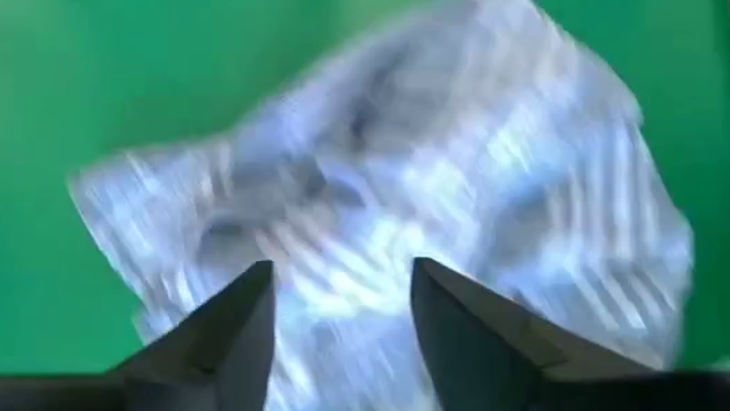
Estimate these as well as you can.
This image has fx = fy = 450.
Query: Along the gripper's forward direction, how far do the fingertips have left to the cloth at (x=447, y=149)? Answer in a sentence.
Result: The remaining forward travel before the fingers are even with the cloth at (x=447, y=149) is 20.1 centimetres.
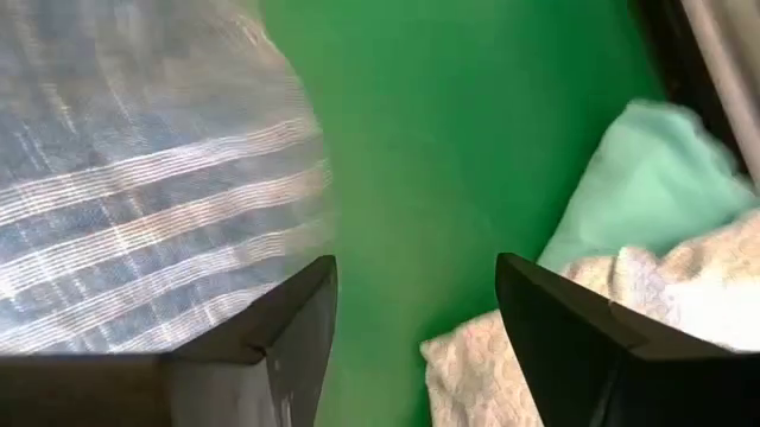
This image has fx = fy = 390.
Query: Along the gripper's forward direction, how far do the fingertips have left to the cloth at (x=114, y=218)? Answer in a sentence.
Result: The remaining forward travel before the fingers are even with the cloth at (x=114, y=218) is 3.0 centimetres.
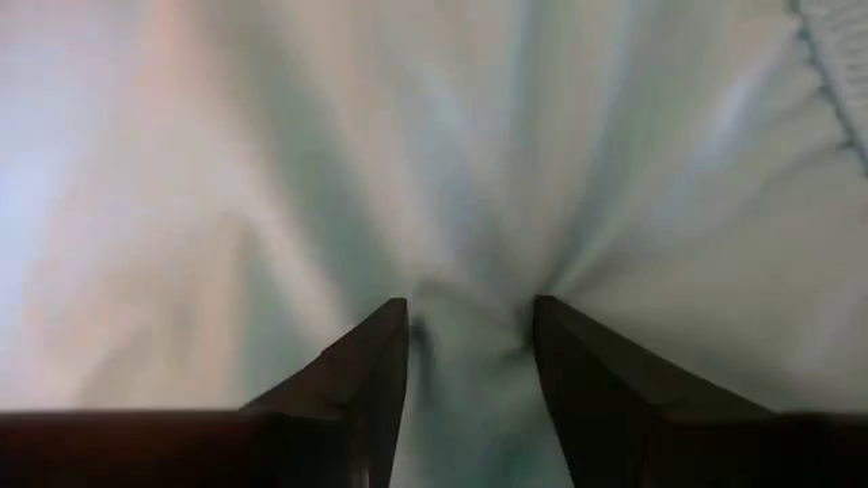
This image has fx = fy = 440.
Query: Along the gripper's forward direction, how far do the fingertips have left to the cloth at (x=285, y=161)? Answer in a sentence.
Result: The remaining forward travel before the fingers are even with the cloth is 2.5 centimetres.
